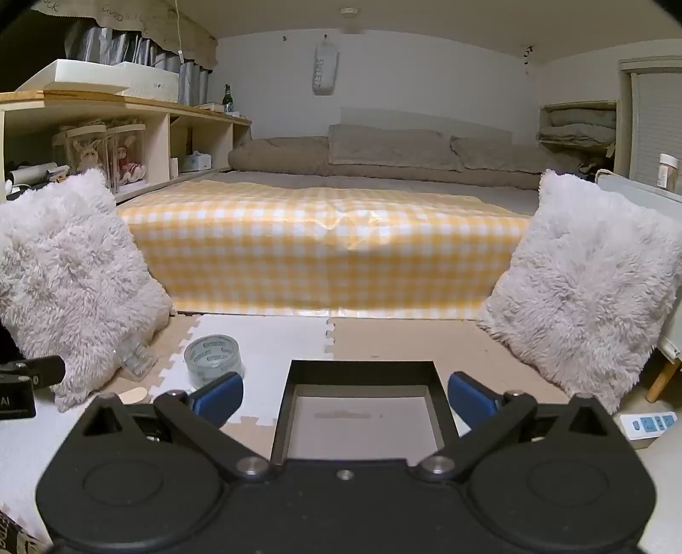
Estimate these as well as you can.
How far back from the lens is the spot at pixel [259, 131], in millimeters? Roughly 1755 millimeters.
Is the spot at pixel [277, 474] less than 30 millimeters out from the lens? No.
Measure how far the spot at pixel [407, 59] and the spot at pixel [206, 508] are from each other. Give it in millimeters. Roughly 2203 millimeters.
